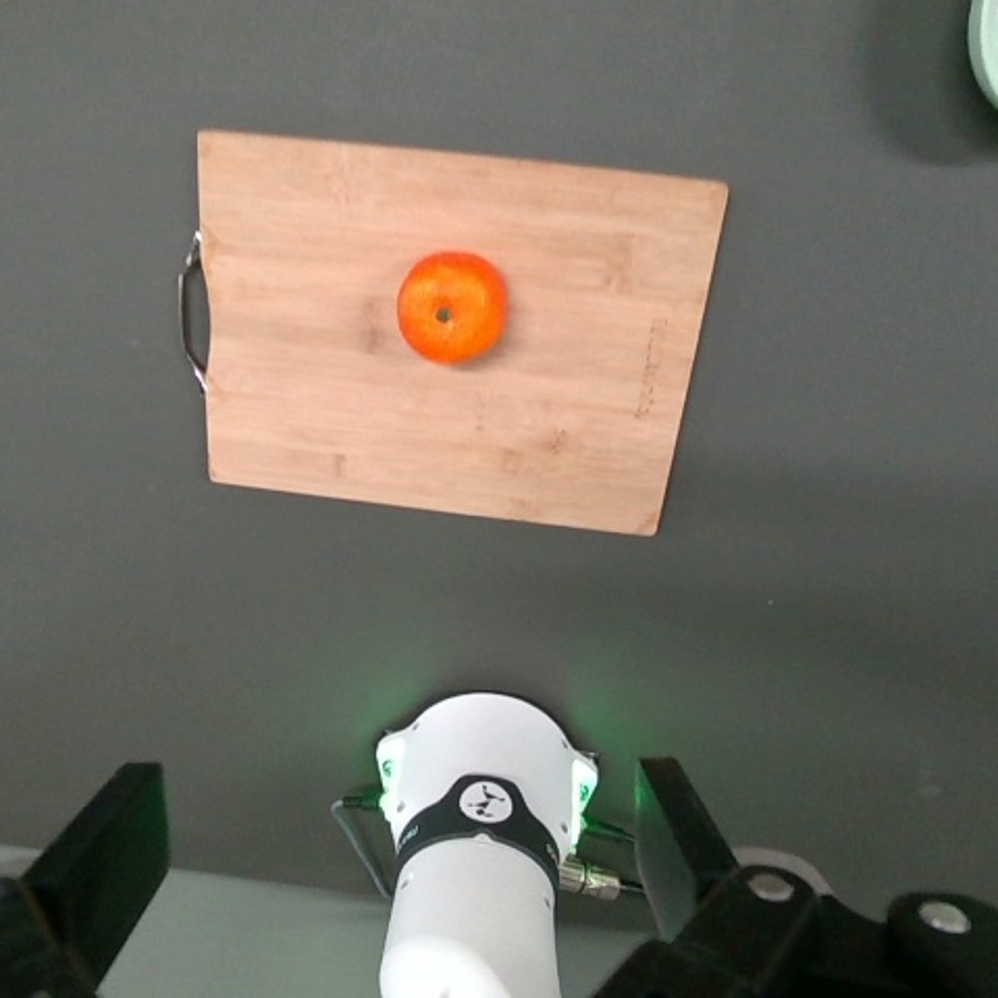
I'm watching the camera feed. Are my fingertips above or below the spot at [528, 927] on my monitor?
above
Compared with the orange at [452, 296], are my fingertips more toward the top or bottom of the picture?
bottom
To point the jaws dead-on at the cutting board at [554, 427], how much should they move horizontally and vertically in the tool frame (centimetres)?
right by 7.7 centimetres, up by 8.3 centimetres
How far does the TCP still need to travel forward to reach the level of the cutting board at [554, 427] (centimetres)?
about 39.8 centimetres
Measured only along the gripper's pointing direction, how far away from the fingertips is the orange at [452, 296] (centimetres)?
about 32.2 centimetres
